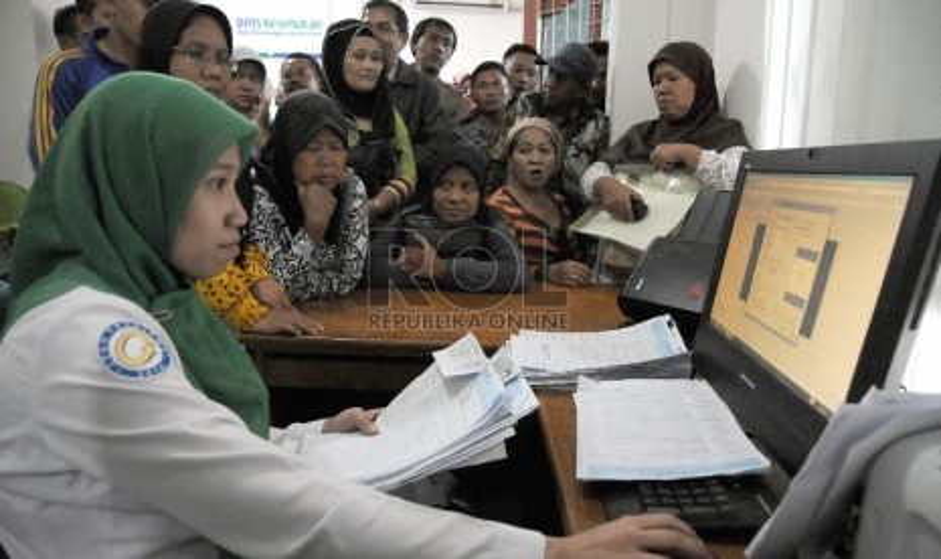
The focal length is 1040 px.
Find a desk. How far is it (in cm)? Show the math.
Location: (415, 331)
Endpoints: (253, 359), (614, 298)
Size in pixels = √((614 - 253)² + (359 - 298)²) = 366 px
True size ≈ 82.7 cm
Depth = focal length × true size / size in pixels = 1040 × 82.7 / 366 = 235.0 cm
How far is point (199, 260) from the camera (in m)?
1.537
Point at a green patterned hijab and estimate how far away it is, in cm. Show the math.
Location: (136, 219)
Endpoints: (100, 86), (258, 434)
Size in pixels = √((258 - 100)² + (434 - 86)²) = 382 px
True size ≈ 54.0 cm
Depth = focal length × true size / size in pixels = 1040 × 54.0 / 382 = 147.0 cm
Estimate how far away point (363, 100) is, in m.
3.233
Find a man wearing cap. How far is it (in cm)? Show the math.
Location: (571, 116)
Endpoints: (563, 45), (579, 213)
Size in pixels = √((579 - 563)² + (213 - 45)²) = 169 px
True size ≈ 57.2 cm
Depth = focal length × true size / size in pixels = 1040 × 57.2 / 169 = 352.0 cm
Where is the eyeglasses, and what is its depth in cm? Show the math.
Location: (207, 57)
Endpoints: (175, 49), (235, 65)
Size in pixels = √((235 - 175)² + (65 - 49)²) = 62 px
True size ≈ 15.1 cm
Depth = focal length × true size / size in pixels = 1040 × 15.1 / 62 = 253.3 cm
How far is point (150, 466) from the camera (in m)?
1.314
